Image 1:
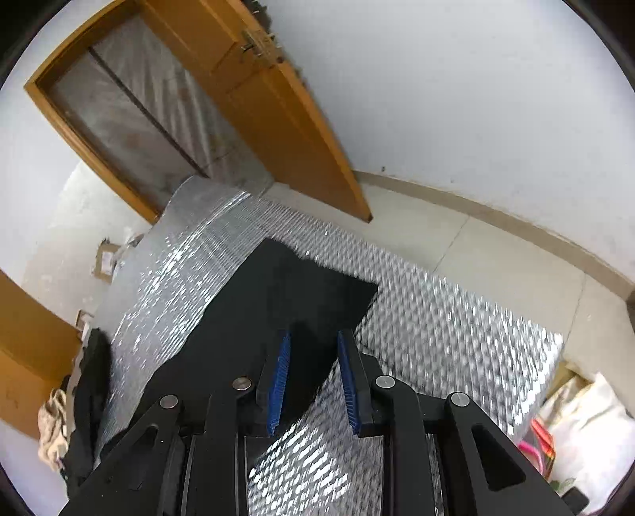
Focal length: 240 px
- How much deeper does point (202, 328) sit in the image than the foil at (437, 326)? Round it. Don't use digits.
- Nine centimetres.
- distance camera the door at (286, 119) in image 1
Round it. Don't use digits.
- Eighty-six centimetres.
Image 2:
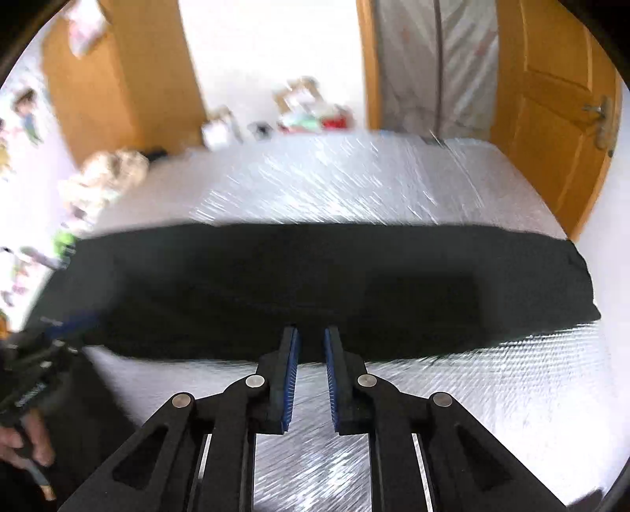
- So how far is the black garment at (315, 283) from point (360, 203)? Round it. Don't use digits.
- Twelve centimetres.
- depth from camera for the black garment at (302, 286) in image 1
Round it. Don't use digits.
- Seventeen centimetres.
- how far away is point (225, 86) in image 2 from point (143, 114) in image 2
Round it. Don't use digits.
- Fifty-four centimetres.
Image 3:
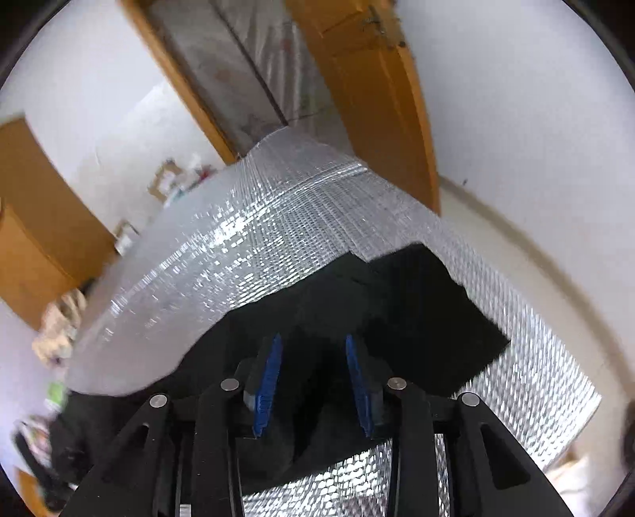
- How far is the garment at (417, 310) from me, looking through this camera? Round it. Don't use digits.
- Fifteen centimetres.
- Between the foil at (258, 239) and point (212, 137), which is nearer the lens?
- The foil at (258, 239).
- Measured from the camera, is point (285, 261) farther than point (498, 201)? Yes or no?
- No.
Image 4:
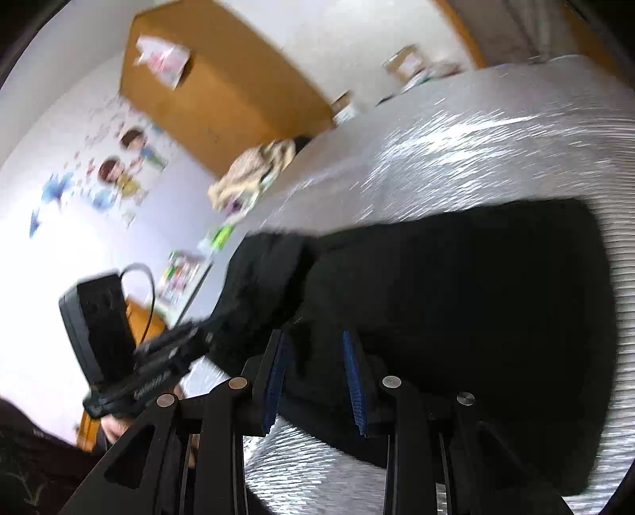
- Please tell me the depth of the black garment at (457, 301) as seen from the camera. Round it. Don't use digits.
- Twelve centimetres.
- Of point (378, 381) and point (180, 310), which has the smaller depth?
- Point (378, 381).
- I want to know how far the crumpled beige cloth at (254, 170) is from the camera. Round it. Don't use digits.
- Ninety-eight centimetres.
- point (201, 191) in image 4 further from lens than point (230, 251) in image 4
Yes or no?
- Yes.
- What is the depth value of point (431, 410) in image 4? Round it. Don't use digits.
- Six centimetres.
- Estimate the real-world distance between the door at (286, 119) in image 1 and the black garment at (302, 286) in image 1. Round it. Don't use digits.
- Ninety-five centimetres.
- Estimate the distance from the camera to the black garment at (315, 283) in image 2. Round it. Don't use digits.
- Twenty centimetres.
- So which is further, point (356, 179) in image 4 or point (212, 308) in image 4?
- Point (212, 308) in image 4.
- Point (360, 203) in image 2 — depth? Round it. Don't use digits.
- Twenty-six centimetres.
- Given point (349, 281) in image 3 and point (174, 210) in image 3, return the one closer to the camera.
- Point (349, 281) in image 3.
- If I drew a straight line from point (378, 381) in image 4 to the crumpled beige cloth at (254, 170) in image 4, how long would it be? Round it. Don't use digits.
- One hundred seven centimetres.
